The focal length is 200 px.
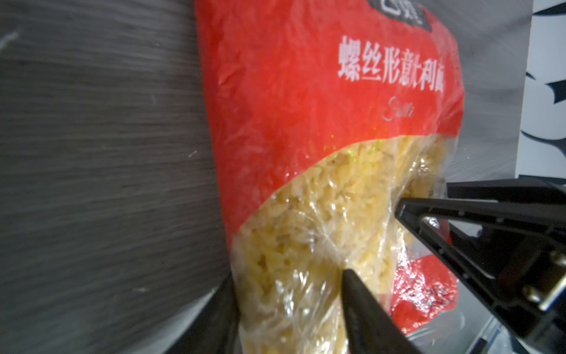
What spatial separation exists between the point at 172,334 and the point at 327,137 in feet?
0.345

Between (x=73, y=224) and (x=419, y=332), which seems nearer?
(x=73, y=224)

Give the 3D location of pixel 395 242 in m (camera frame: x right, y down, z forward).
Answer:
(0.071, 0.045, 0.131)

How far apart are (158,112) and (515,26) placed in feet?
1.758

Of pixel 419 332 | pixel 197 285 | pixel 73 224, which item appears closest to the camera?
pixel 73 224

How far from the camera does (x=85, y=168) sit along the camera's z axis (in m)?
0.068

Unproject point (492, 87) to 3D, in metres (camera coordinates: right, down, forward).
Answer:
(0.299, -0.114, 0.288)

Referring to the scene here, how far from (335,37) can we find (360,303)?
89 mm

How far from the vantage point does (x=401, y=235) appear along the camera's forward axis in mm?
136

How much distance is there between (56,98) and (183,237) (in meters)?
0.061

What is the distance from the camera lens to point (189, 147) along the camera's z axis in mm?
85

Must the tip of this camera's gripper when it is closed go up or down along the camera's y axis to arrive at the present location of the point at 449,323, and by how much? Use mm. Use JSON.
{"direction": "down", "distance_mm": 157}

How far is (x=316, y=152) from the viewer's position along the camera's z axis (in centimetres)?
7.4

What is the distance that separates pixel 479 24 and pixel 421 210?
268 millimetres

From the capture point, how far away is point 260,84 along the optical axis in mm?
62

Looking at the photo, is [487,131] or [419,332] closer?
[419,332]

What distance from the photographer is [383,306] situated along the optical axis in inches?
4.84

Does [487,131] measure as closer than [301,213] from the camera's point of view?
No

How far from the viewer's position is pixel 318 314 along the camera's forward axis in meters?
0.081

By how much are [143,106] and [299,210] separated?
70 mm

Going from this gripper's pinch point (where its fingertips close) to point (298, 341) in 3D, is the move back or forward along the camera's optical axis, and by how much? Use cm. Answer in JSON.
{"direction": "back", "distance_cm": 1.8}

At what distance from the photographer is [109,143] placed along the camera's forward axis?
71mm

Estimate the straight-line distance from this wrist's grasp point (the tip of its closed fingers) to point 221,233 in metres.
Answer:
0.039

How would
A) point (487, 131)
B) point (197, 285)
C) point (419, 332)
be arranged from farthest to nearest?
point (487, 131) → point (419, 332) → point (197, 285)

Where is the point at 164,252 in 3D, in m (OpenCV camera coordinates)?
(-0.053, 0.032, 0.083)

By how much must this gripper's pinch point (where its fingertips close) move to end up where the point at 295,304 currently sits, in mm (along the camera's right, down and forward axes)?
(3, -2, -19)

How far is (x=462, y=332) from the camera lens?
0.320 metres
